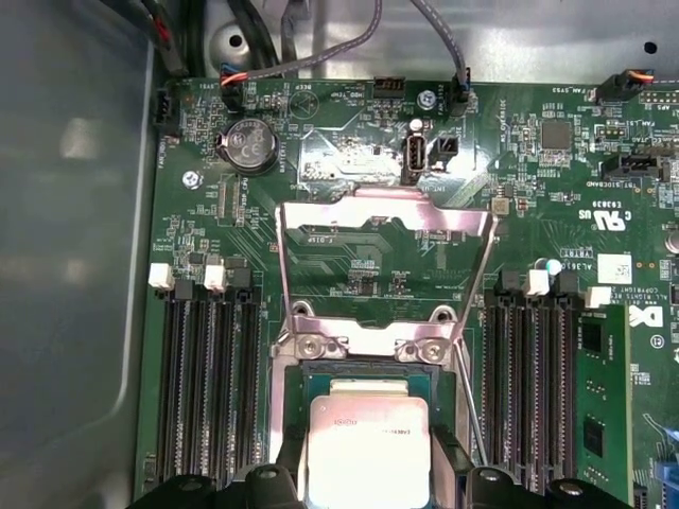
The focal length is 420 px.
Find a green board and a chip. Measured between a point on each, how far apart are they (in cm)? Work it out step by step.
Green board: pixel (380, 275), depth ≈ 16.6 cm
Chip: pixel (555, 132), depth ≈ 16.8 cm
Offset across the image ≈ 9.1 cm
Depth offset = 16.8 − 16.6 = 0.2 cm
Straight-line distance = √(offset across the image² + depth offset²) = √(9.1² + 0.2²) = 9.1 cm
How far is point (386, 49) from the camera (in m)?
0.187
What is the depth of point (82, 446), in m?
0.136
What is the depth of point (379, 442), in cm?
13.9
